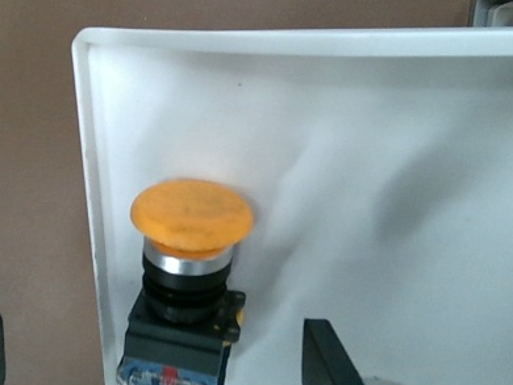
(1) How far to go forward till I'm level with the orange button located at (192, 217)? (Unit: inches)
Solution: 0.3 inches.
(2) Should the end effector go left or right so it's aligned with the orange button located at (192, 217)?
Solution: Right.
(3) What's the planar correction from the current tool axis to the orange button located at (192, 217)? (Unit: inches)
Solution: 0.4 inches right / 1.4 inches up.
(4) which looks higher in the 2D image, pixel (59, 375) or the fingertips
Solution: The fingertips.
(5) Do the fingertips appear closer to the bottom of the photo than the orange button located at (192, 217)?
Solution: Yes.
